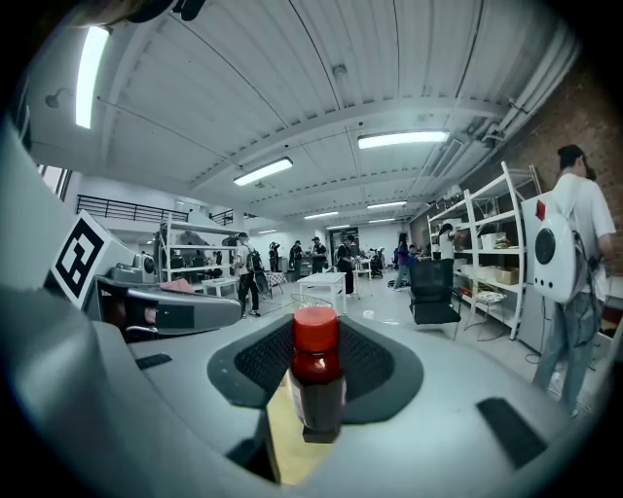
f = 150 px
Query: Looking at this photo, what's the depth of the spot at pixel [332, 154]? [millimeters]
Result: Around 2401 mm
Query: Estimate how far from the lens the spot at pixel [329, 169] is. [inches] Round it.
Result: Around 115 in
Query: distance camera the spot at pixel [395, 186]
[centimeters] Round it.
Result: Around 366 cm
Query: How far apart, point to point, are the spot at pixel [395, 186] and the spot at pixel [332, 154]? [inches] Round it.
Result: Around 91 in
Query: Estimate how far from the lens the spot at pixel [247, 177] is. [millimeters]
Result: Around 2290 mm
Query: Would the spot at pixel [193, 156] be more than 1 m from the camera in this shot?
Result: Yep
